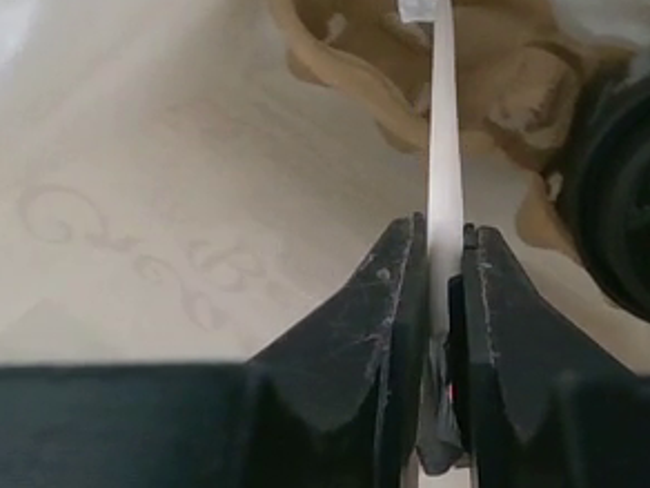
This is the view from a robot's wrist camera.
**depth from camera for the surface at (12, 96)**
Depth: 16.5 cm.

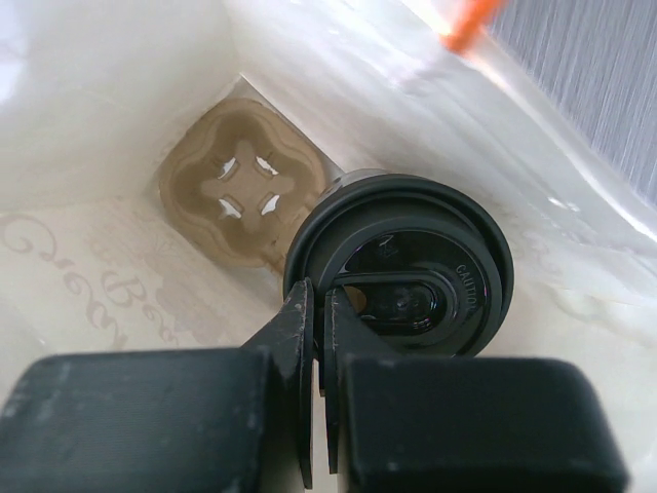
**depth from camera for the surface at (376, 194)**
Depth: 14.1 cm.

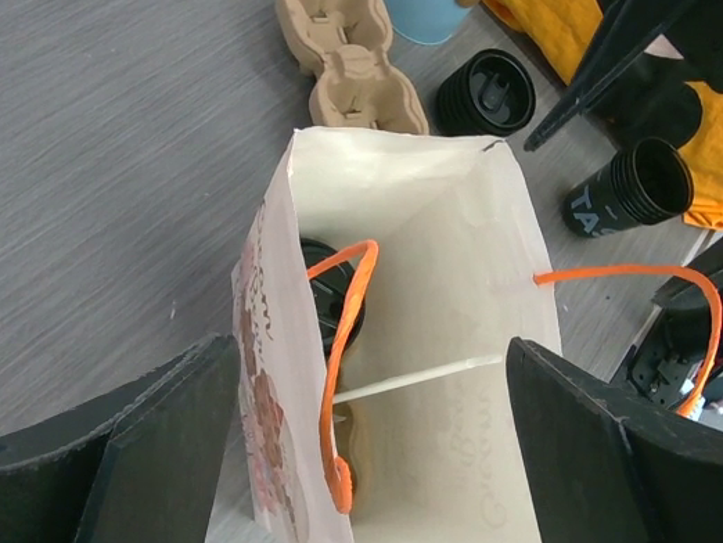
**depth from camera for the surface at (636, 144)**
Depth: 54.7 cm.

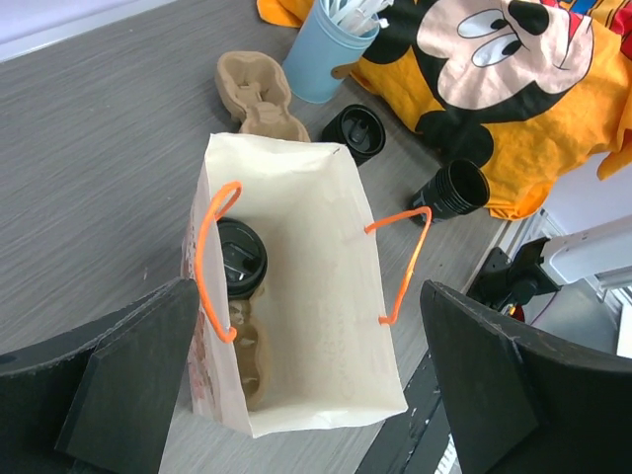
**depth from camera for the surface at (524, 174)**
Depth: 70.4 cm.

